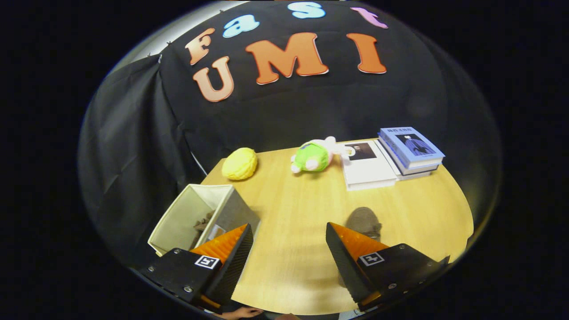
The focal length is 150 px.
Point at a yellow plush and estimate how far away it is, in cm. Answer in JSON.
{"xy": [239, 163], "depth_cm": 56.0}
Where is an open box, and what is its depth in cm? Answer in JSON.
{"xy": [202, 218], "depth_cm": 37.3}
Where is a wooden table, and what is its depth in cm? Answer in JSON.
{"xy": [294, 213], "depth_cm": 39.9}
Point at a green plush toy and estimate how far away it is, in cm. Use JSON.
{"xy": [312, 157], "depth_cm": 44.6}
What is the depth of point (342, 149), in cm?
43.1
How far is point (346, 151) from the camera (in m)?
0.423
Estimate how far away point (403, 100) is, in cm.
51.3
